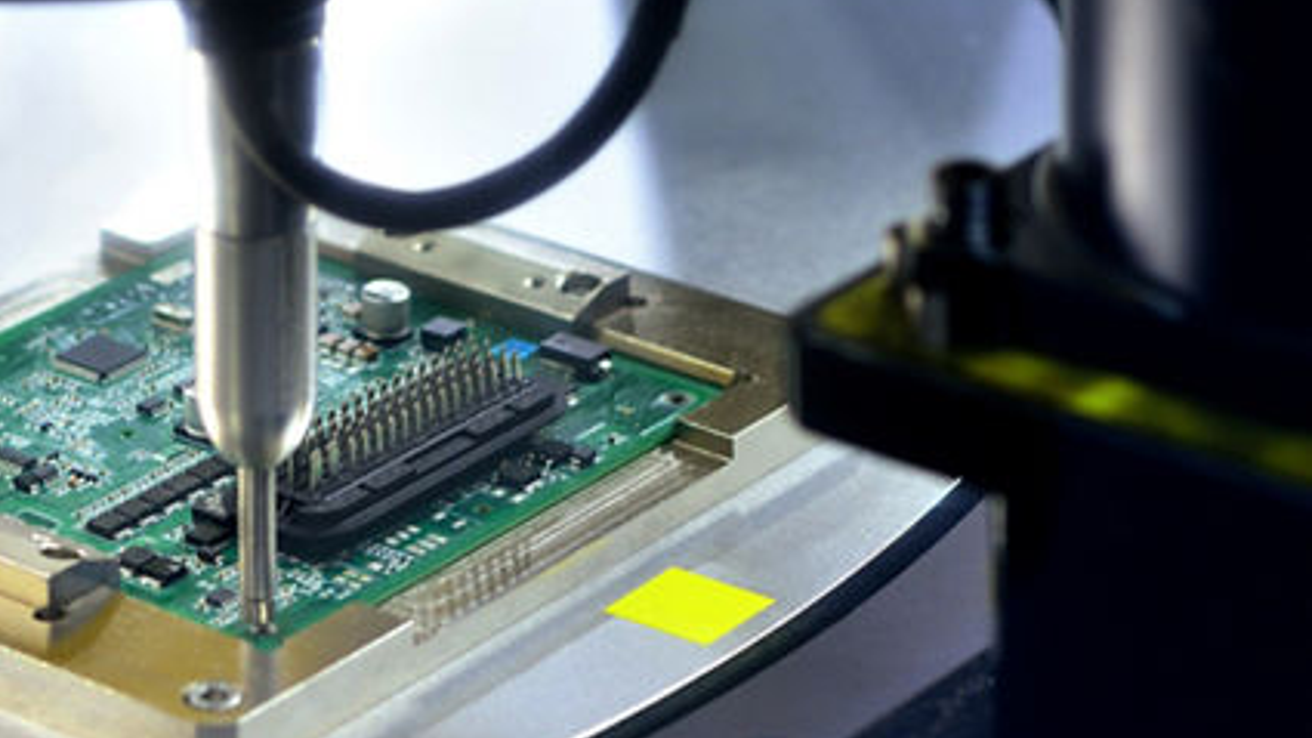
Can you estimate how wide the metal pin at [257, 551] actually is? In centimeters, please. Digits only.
0.5
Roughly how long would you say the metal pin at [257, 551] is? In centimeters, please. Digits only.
2.3
